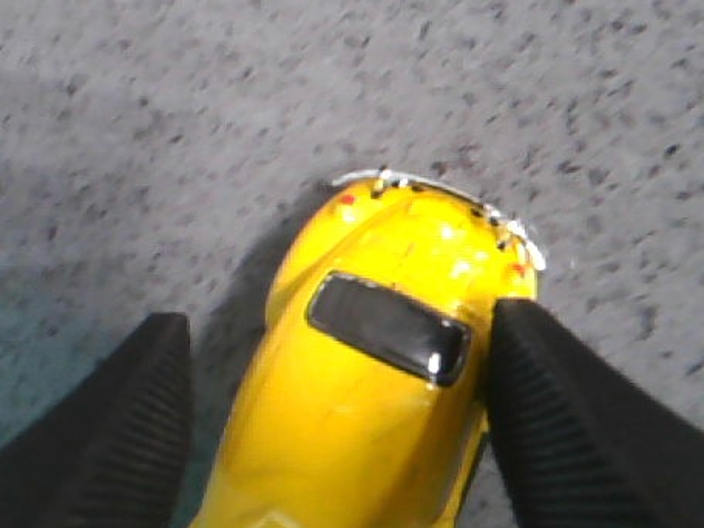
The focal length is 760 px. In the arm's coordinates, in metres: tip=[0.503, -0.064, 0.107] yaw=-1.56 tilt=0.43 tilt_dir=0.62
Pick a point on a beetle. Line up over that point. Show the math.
Beetle: pixel (372, 426)
Where the gripper would land: (355, 378)
Gap right in the image ≈ 0.005 m
Gap up in the image ≈ -0.004 m
Image right, in the arm's axes = (cos(yaw), sin(yaw)) = (cos(-1.56), sin(-1.56)) = (0.011, -1.000)
Image up, in the arm's axes = (-sin(yaw), cos(yaw)) = (1.000, 0.011)
Move = gap right × image right + gap up × image up = 0.005 × (0.011, -1.000) + (-0.004) × (1.000, 0.011) = (-0.004, -0.005) m
Target = tip + move = (0.503, -0.064) + (-0.004, -0.005) = (0.499, -0.069) m
Distance to move = √((-0.004)² + (-0.005)²) = 0.006 m
Lined up to begin with (within 0.02 m)? 0.006 < 0.02, so yes
